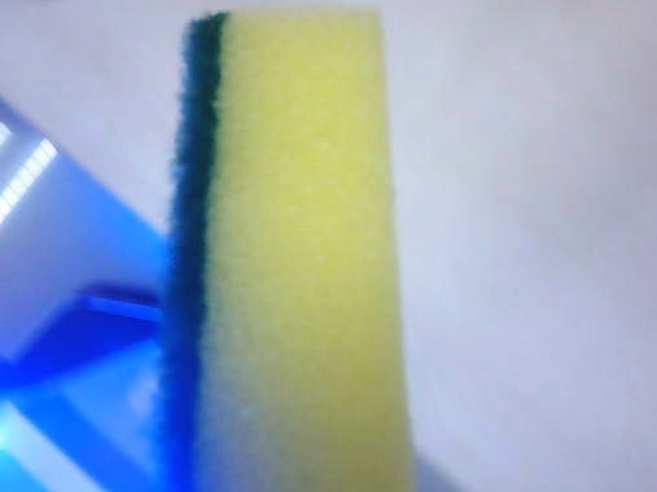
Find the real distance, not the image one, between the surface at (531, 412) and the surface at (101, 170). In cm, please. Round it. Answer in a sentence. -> distance from the surface at (531, 412) to the surface at (101, 170) is roughly 21cm
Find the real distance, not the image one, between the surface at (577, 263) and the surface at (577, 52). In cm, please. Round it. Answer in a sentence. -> distance from the surface at (577, 263) to the surface at (577, 52) is roughly 8cm
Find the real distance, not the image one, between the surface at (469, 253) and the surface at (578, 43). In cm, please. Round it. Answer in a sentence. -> distance from the surface at (469, 253) to the surface at (578, 43) is roughly 9cm
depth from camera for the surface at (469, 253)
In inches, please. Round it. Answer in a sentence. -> The distance between the lens and the surface at (469, 253) is 9in.
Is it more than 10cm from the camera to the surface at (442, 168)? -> Yep
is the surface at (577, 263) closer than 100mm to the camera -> Nope
